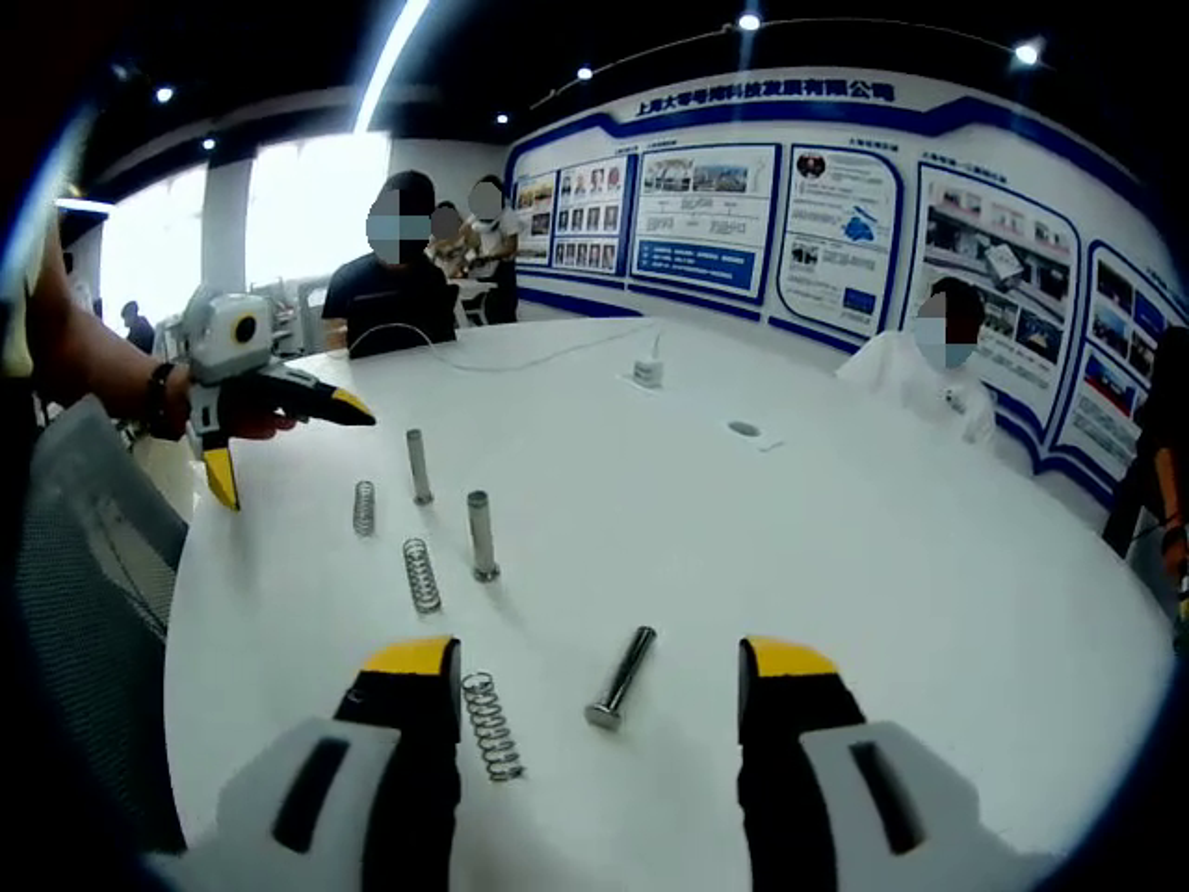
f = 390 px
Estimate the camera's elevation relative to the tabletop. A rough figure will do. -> about 177 millimeters
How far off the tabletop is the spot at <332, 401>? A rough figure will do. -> about 67 millimeters
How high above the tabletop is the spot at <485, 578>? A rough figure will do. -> about 0 millimeters
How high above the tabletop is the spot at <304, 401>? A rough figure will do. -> about 70 millimeters
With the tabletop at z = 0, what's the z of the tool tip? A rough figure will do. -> about 63 millimeters
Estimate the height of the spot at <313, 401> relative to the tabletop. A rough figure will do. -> about 69 millimeters
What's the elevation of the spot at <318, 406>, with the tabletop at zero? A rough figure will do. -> about 65 millimeters
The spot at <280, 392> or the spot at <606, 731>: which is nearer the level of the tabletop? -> the spot at <606, 731>
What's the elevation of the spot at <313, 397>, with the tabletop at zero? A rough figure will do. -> about 73 millimeters
